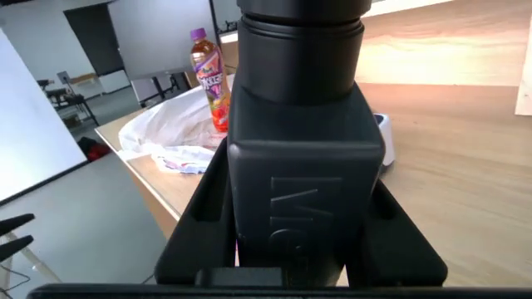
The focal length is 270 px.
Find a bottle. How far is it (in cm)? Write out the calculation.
Location: (205, 53)
Edge pixels: (200, 83), (226, 76)
Span in the image = √((226 − 200)² + (83 − 76)²) = 27 px
Actual span ≈ 5.7 cm
Depth = focal length × actual span ÷ span in the image = 270 × 5.7 ÷ 27 = 57.0 cm
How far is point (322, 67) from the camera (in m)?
0.065
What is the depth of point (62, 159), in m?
3.411
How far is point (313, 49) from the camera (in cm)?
6.2
